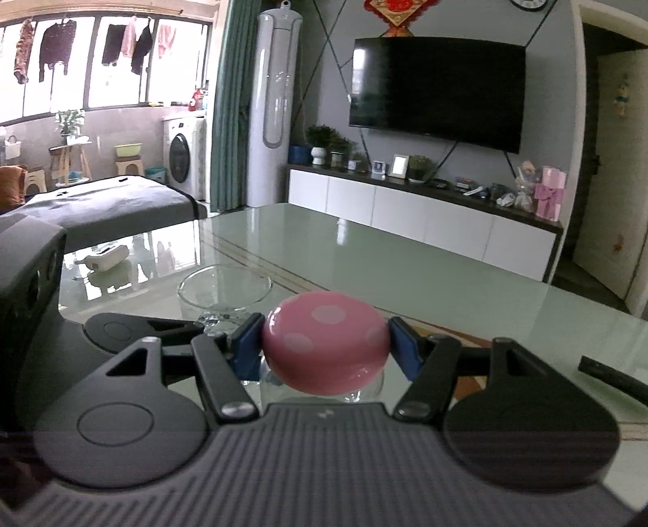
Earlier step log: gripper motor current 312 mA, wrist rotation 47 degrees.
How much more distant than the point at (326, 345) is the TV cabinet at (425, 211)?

around 1.58m

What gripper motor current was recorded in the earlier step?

312 mA

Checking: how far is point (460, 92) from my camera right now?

around 1.61m

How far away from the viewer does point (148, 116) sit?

around 2.64m

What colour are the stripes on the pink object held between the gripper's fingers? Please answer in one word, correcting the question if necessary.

Dots

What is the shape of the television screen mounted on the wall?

The television screen is rectangular.

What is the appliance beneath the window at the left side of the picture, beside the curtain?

It is a white front-loading washing machine.

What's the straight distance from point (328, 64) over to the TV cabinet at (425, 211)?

around 1.76m

